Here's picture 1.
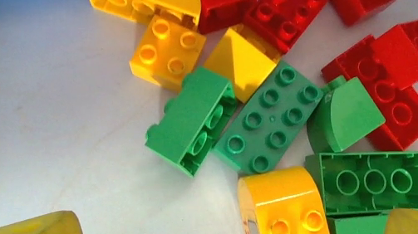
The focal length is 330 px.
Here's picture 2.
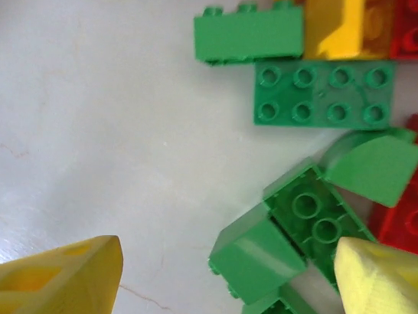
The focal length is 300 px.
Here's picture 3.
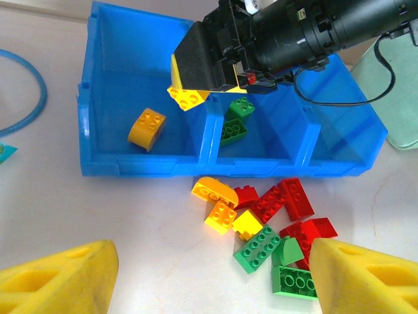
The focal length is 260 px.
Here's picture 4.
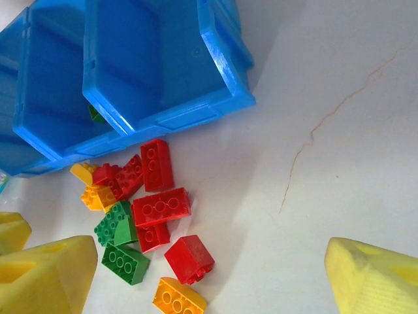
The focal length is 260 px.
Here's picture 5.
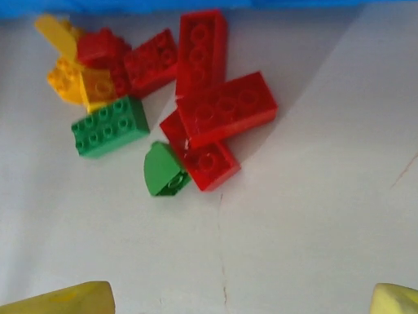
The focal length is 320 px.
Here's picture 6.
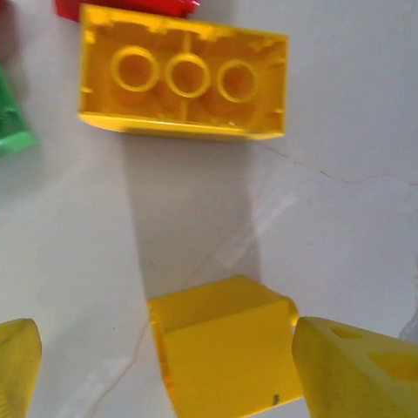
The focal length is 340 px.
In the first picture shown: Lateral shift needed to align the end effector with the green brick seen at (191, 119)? left: 1.9 cm
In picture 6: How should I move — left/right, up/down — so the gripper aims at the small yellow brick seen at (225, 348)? right: 1.7 cm, then down: 0.5 cm
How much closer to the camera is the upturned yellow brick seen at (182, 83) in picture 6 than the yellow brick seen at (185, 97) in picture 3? 16.5 cm
